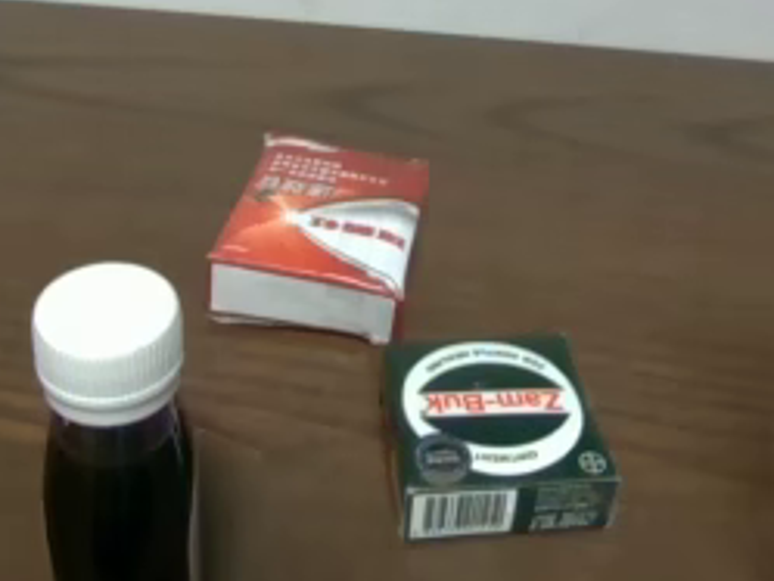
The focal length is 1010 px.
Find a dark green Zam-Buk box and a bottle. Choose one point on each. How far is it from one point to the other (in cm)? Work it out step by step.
Dark green Zam-Buk box: pixel (498, 448), depth ≈ 29.5 cm
Bottle: pixel (119, 473), depth ≈ 20.7 cm
Difference across the image ≈ 8.9 cm
Depth difference = 29.5 - 20.7 = 8.8 cm
Distance = √(difference across the image² + depth difference²) = √(8.9² + 8.8²) = 12.5 cm
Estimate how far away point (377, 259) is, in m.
0.360
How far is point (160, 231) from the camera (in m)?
0.422
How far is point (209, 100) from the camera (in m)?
0.524
